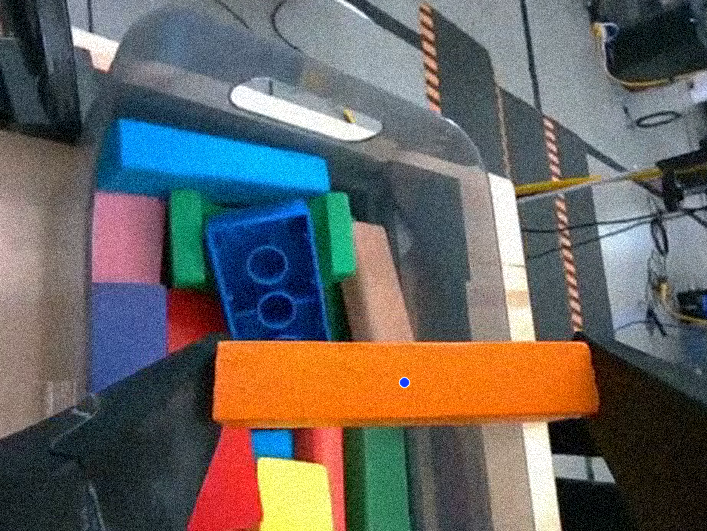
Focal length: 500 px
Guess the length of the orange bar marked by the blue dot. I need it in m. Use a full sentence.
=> At its longest, the orange bar marked by the blue dot measures roughly 0.073 meters.
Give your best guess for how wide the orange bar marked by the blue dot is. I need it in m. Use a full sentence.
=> Measured across, the orange bar marked by the blue dot comes to 0.015 meters.
